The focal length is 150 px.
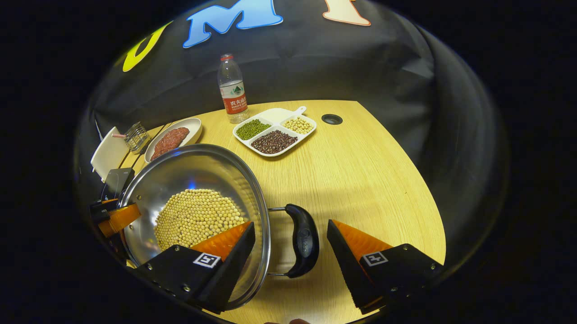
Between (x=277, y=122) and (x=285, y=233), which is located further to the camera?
(x=277, y=122)

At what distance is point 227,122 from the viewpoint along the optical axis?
379 millimetres

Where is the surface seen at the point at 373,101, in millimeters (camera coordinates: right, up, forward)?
(305, 266, 409)

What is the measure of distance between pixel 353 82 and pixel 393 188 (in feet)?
1.35

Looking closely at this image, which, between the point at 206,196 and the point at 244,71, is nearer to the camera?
the point at 206,196

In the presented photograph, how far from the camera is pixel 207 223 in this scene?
0.542 feet

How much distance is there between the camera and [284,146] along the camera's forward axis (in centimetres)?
25.6

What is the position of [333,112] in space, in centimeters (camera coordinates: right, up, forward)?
(12.6, 17.0, 36.6)

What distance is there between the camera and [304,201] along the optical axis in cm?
18.9

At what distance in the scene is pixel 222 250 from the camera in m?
0.08

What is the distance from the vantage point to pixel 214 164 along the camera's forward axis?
0.622ft

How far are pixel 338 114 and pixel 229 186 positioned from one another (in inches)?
13.36

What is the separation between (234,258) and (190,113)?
1.977 feet

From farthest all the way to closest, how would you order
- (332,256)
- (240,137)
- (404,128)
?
(404,128) > (240,137) > (332,256)

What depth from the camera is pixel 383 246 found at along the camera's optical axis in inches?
2.97

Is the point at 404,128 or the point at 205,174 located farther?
the point at 404,128

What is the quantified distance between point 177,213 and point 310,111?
1.347 feet

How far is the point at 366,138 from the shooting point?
0.27 meters

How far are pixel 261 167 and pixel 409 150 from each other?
56.7 cm

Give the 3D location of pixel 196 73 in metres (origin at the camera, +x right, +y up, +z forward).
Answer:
(-0.323, 0.366, 0.320)

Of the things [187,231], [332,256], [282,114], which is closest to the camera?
[332,256]

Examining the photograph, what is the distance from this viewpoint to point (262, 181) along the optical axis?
0.729 feet

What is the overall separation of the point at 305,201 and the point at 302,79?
419mm
